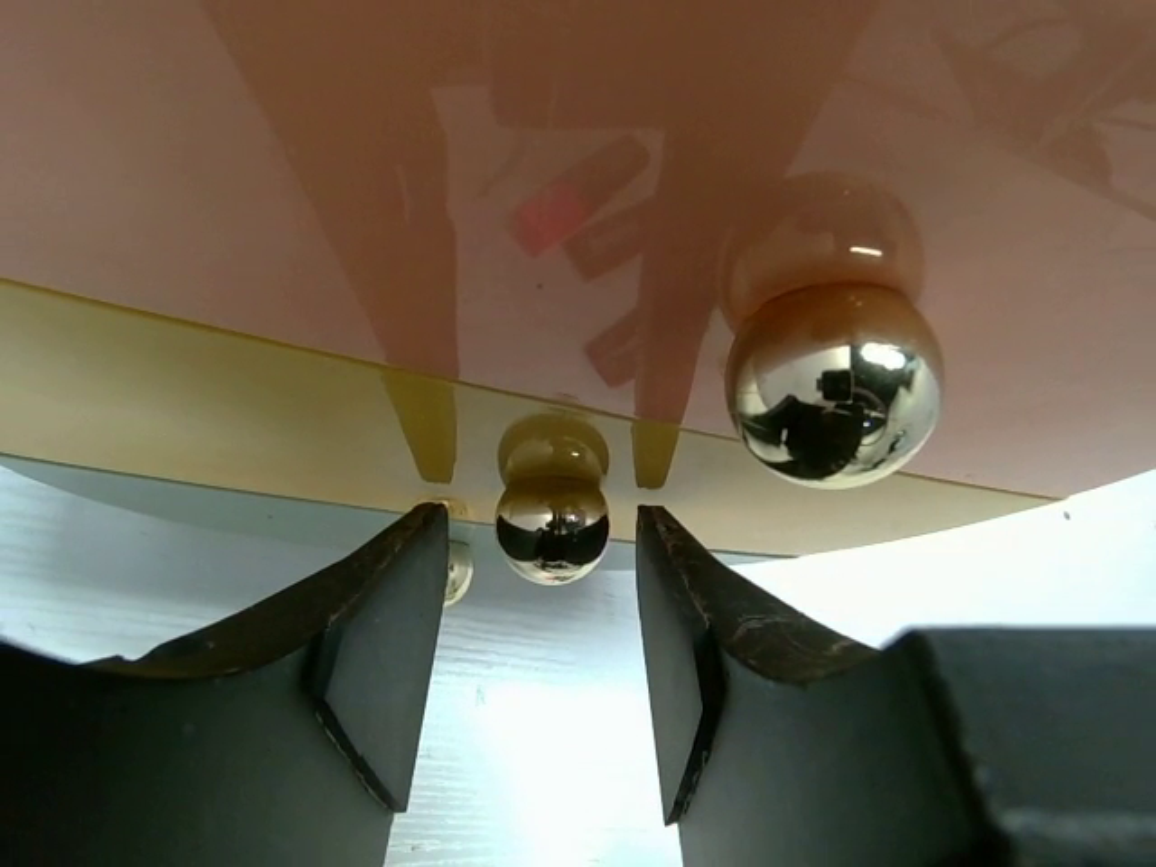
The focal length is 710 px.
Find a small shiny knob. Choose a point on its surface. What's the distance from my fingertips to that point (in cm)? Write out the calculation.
Where the fingertips would meet: at (538, 520), depth ≈ 14.9 cm
Small shiny knob: at (837, 365), depth ≈ 6.9 cm
Ahead = object depth - fingertip depth = 6.9 - 14.9 = -8.0 cm
Right of the fingertips ≈ 3.2 cm
Down from the fingertips ≈ -2.4 cm
Straight-line distance = sqrt(ahead^2 + right^2 + down^2) = sqrt((-8.0)^2 + 3.2^2 + (-2.4)^2) = 8.9 cm
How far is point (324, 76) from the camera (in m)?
0.06
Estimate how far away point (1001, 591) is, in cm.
40.5
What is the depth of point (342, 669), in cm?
8.2
